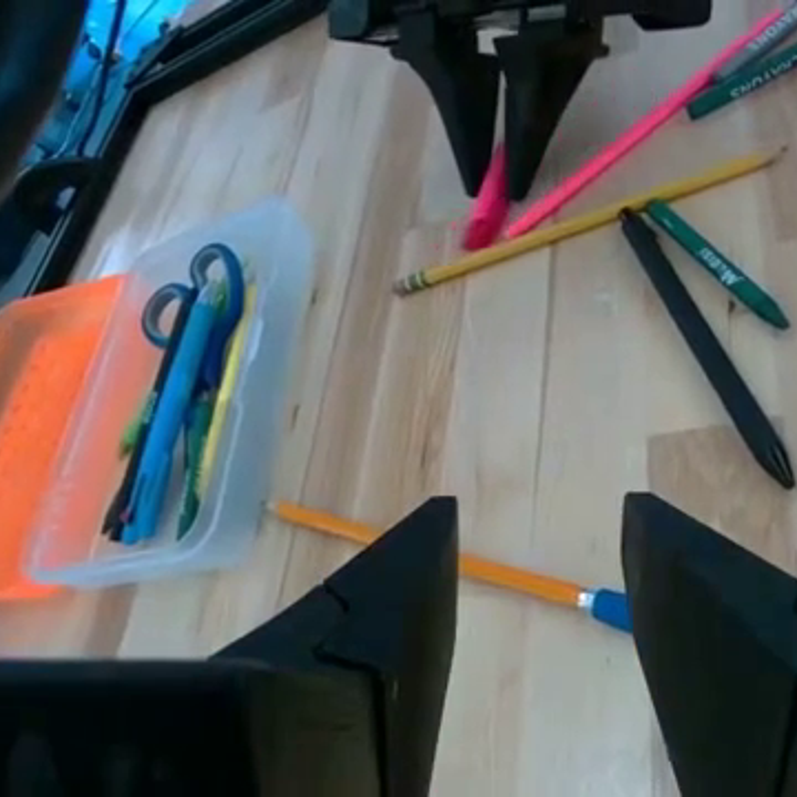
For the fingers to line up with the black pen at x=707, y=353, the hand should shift 72mm to the right.
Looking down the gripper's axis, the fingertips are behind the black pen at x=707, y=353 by 153mm.
